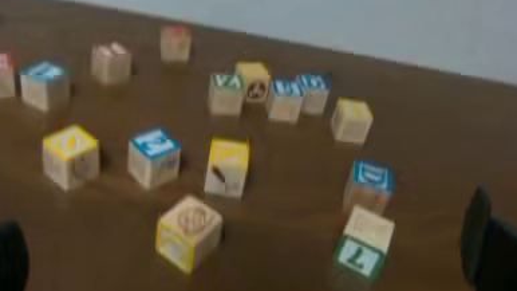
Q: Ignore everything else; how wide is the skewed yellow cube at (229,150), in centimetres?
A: 2.9 centimetres
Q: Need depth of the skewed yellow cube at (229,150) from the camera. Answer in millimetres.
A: 340 millimetres
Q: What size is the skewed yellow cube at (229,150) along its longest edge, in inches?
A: 1.7 inches
